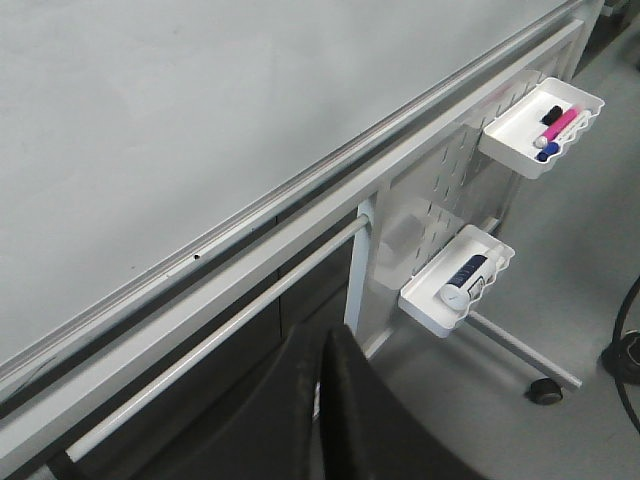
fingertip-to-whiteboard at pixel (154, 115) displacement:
left 7.0 cm, up 3.9 cm and forward 12.1 cm
